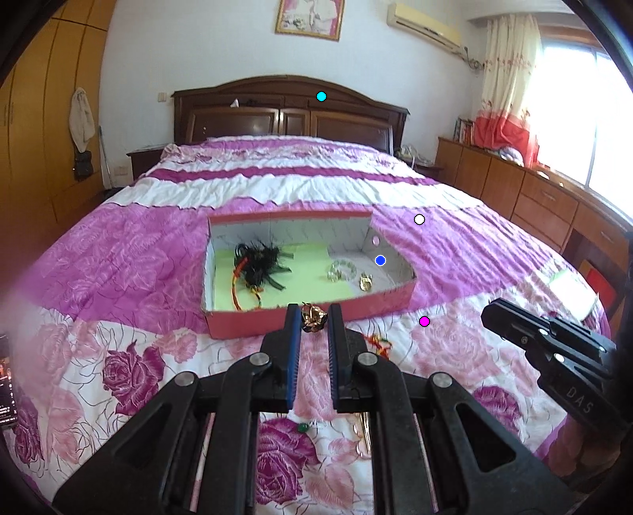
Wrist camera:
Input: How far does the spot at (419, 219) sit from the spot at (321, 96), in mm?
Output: The distance separating the spot at (321, 96) and the spot at (419, 219) is roughly 1628 millimetres.
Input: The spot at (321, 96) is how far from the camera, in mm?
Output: The estimated depth of the spot at (321, 96) from the camera is 1717 millimetres.
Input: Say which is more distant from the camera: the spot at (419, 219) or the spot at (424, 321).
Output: Given the spot at (419, 219) and the spot at (424, 321), the farther one from the lens is the spot at (419, 219).
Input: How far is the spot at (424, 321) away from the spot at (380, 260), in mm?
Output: The real-world distance between the spot at (424, 321) and the spot at (380, 260) is approximately 138 millimetres.
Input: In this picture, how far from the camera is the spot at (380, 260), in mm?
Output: The z-distance from the camera to the spot at (380, 260) is 407 millimetres.
